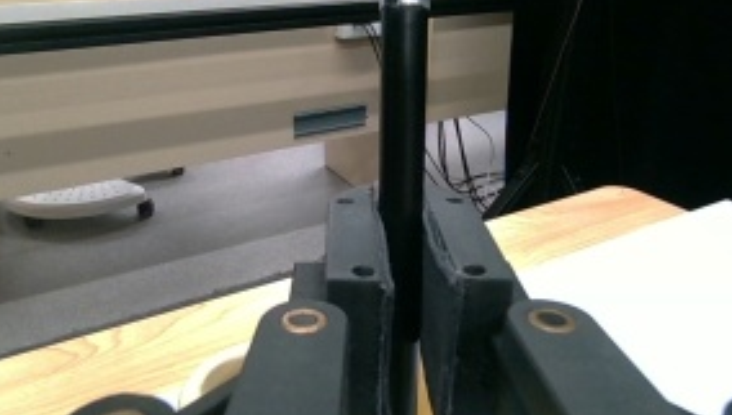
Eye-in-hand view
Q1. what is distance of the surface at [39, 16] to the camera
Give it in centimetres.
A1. Around 102.7 centimetres.

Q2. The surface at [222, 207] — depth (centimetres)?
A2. Around 186.9 centimetres.

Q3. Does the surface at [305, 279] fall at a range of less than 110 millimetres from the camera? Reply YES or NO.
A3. YES.

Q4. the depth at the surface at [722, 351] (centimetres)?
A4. Around 31.9 centimetres.

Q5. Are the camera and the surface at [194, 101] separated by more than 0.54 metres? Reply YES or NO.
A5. YES.

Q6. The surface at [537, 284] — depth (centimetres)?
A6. Around 37.5 centimetres.

